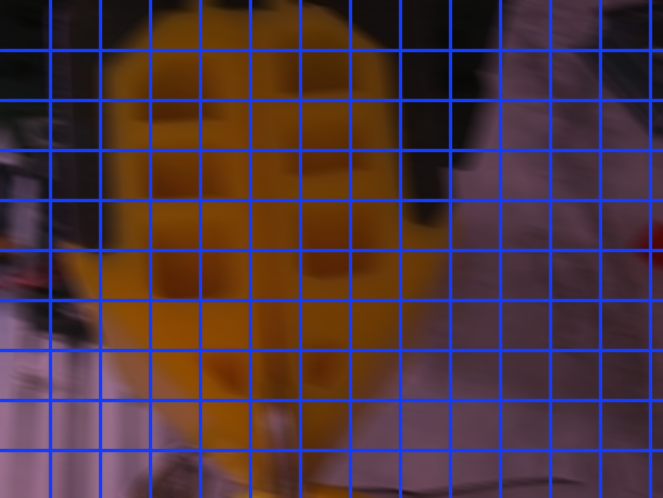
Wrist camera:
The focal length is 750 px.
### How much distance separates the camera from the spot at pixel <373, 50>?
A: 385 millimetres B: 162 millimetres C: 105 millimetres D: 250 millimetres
C: 105 millimetres

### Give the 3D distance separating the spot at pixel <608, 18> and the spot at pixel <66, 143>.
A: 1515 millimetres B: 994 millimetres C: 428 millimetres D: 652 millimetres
D: 652 millimetres

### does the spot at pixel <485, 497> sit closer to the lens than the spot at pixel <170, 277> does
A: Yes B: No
B: No

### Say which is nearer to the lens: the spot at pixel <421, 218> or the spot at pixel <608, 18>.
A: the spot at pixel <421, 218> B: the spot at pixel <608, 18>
A: the spot at pixel <421, 218>

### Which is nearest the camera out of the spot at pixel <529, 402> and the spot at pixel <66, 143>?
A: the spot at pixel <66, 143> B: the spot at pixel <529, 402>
A: the spot at pixel <66, 143>

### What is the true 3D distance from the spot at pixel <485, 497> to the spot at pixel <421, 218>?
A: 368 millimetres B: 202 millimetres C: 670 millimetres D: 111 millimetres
A: 368 millimetres

